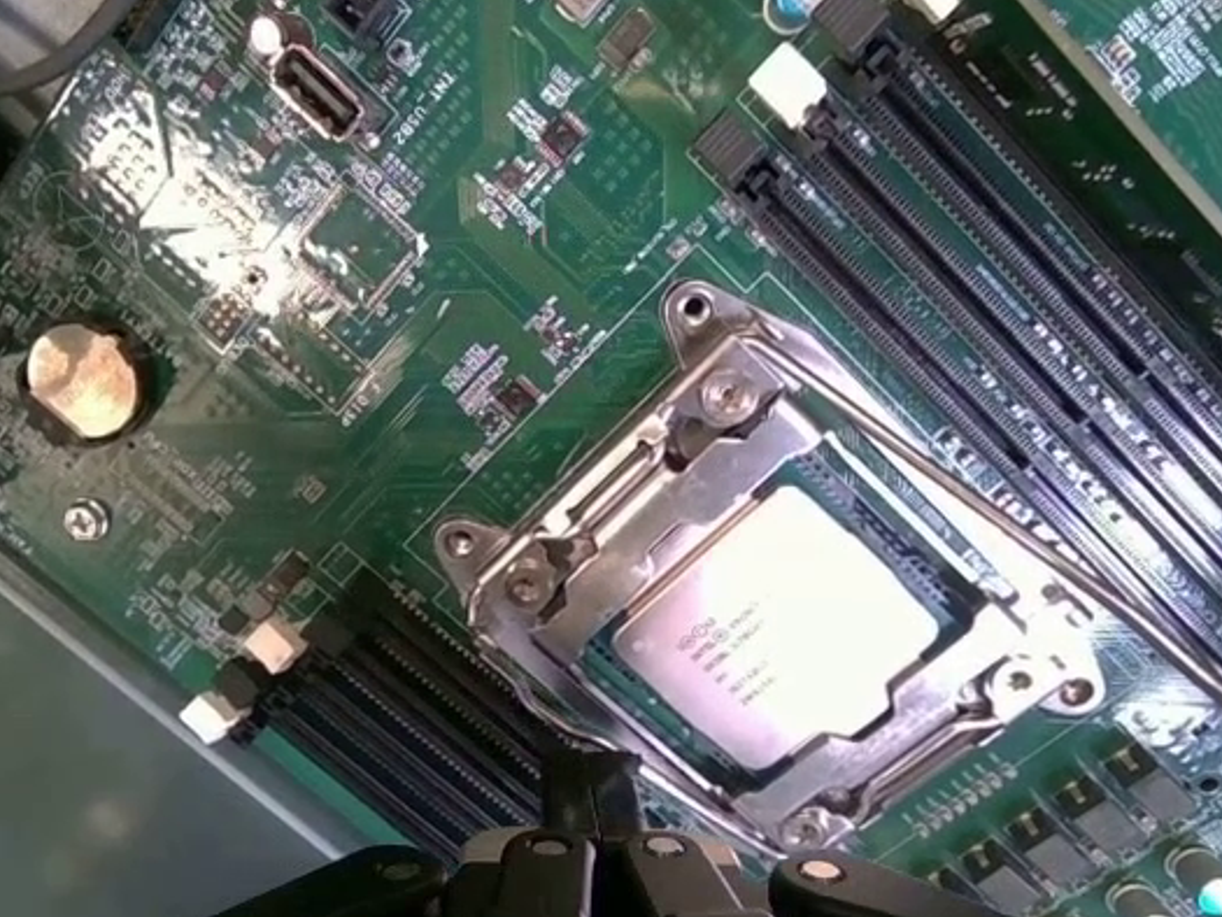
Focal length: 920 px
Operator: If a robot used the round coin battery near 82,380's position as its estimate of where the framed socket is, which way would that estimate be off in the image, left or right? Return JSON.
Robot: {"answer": "left"}
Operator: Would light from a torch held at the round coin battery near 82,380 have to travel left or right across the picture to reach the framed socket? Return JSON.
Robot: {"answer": "right"}
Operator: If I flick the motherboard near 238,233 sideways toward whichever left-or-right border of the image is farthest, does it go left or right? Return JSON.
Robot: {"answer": "right"}
